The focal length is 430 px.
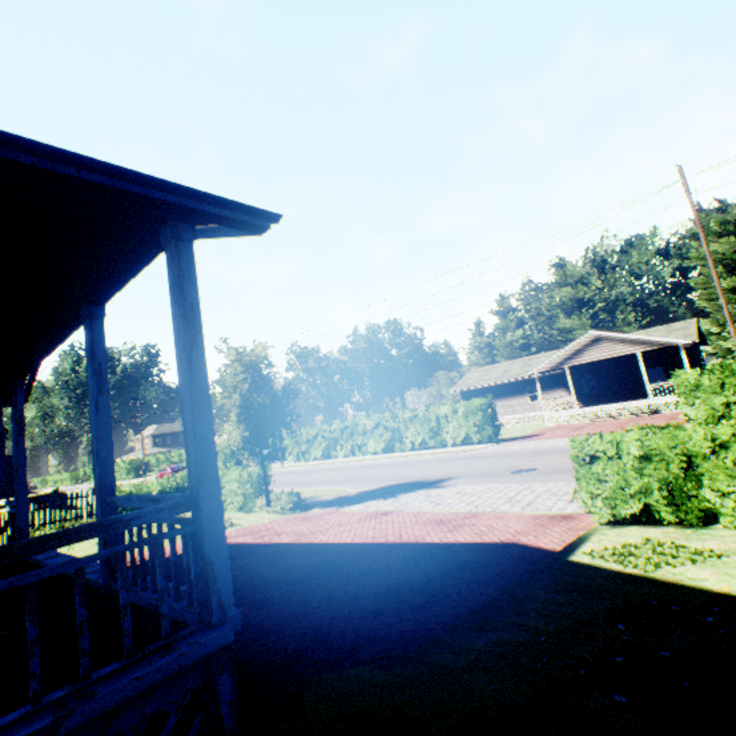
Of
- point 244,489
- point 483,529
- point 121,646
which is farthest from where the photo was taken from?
point 244,489

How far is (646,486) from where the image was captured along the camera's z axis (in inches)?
331

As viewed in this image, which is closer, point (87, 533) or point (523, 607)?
point (87, 533)

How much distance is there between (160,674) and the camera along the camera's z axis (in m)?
2.93

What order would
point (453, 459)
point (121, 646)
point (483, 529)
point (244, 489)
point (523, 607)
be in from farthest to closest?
point (453, 459)
point (244, 489)
point (483, 529)
point (523, 607)
point (121, 646)

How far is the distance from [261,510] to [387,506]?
5.52 meters

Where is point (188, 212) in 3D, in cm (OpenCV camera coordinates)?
(-149, -129, 343)

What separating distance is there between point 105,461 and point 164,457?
62.6 meters

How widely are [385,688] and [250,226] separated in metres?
4.14

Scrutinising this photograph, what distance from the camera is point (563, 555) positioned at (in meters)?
7.55

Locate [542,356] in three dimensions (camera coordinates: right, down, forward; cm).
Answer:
(1793, -129, 4439)

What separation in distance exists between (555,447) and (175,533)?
21566 millimetres

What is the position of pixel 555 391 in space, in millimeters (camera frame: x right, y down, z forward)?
(17195, 2157, 39705)

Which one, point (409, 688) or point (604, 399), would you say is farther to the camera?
point (604, 399)

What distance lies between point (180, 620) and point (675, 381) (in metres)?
24.9

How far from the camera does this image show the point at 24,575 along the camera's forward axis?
104 inches

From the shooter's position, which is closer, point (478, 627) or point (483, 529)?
point (478, 627)

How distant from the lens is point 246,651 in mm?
4754

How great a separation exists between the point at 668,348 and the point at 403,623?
3701 centimetres

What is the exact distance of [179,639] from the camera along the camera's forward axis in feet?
10.5

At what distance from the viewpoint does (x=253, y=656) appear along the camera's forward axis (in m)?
4.61

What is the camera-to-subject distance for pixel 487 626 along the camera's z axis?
17.2 ft

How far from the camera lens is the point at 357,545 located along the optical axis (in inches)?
372
